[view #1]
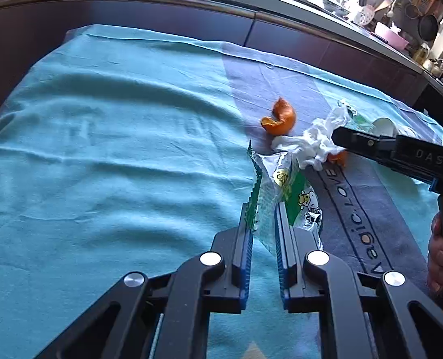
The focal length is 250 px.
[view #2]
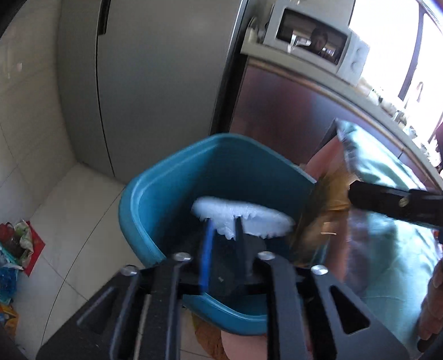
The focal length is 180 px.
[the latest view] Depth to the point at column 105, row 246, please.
26.5 inches
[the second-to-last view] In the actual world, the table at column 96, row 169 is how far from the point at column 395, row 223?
11.2 inches
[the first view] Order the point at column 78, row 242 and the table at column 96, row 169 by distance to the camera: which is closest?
the point at column 78, row 242
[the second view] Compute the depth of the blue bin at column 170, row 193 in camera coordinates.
8.5 inches
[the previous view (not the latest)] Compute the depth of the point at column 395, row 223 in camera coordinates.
8.6 inches
